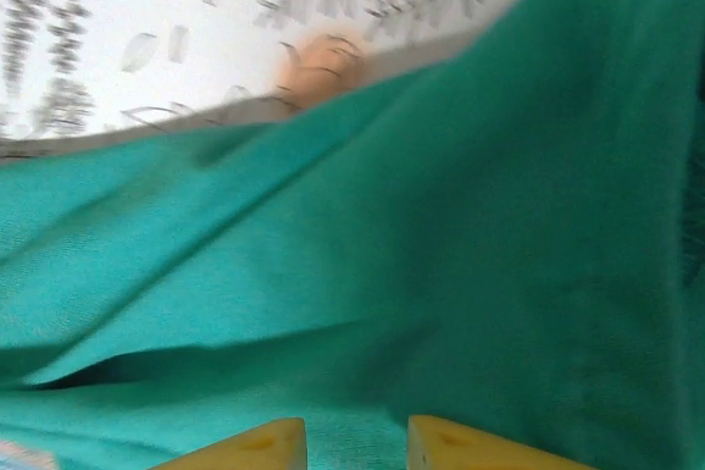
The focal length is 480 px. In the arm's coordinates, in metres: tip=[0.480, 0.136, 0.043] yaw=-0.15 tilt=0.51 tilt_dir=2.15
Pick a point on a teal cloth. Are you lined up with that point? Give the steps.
Teal cloth: at (487, 242)
Where the gripper would land: (375, 415)
Offset right in the picture ≈ 0.024 m
Offset up in the picture ≈ 0.038 m
Picture right, in the arm's axes = (cos(yaw), sin(yaw)) = (cos(-0.15), sin(-0.15)) = (0.989, -0.149)
Picture up, in the arm's axes = (-sin(yaw), cos(yaw)) = (0.149, 0.989)
Move = offset right × picture right + offset up × picture up = 0.024 × (0.989, -0.149) + 0.038 × (0.149, 0.989) = (0.029, 0.034) m
New position = tip + move = (0.480, 0.136) + (0.029, 0.034) = (0.509, 0.170) m
Distance to move = √(0.029² + 0.034²) = 0.045 m
Lined up (within 0.02 m)? 0.045 ≥ 0.02, so no
